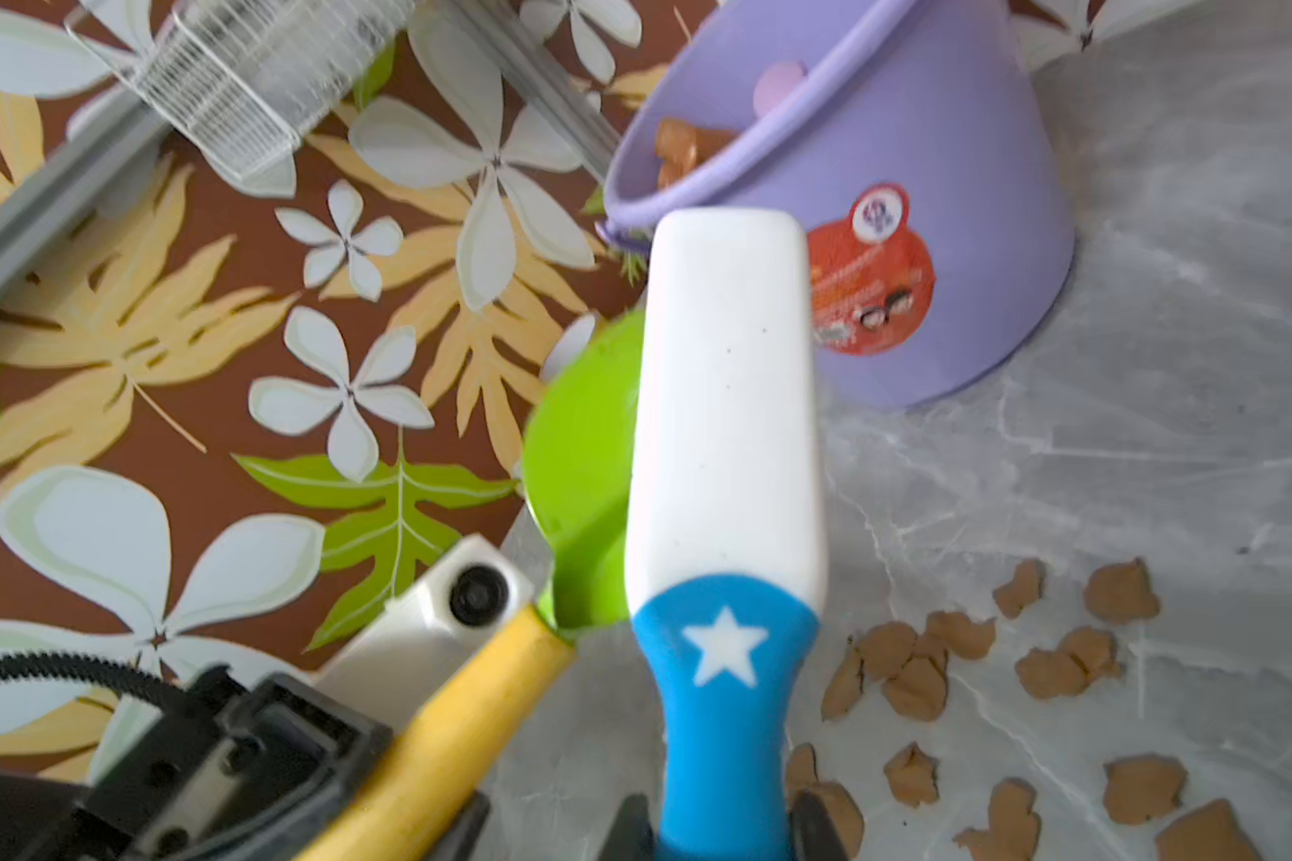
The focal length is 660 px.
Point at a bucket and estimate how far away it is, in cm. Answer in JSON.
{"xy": [901, 151], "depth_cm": 25.7}
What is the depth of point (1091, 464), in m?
0.282
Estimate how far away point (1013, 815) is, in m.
0.232
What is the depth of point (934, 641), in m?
0.285
